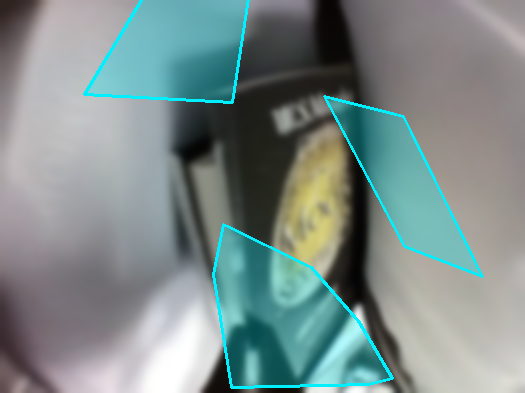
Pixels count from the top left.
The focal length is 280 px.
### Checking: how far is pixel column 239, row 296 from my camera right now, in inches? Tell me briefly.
Approximately 3.5 in.

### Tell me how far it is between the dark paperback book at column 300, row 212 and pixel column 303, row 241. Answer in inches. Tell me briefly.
approx 0.5 in

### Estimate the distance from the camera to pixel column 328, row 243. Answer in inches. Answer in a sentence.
It's 5.1 in away.

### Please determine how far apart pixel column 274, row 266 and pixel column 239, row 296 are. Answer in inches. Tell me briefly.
About 0.7 in apart.

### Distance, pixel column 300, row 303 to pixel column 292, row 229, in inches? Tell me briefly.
1.5 in or so.

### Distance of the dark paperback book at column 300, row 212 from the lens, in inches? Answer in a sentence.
That's 4.2 in.

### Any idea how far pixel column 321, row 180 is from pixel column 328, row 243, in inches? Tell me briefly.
Just about 1.3 in.

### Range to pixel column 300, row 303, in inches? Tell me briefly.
About 4.6 in from the camera.

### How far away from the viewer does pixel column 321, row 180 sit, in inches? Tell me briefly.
Estimated at 4.5 in.

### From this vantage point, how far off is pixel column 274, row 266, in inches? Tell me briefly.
Roughly 3.8 in.

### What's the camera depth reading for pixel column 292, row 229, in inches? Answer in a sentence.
Its depth is about 4.1 in.

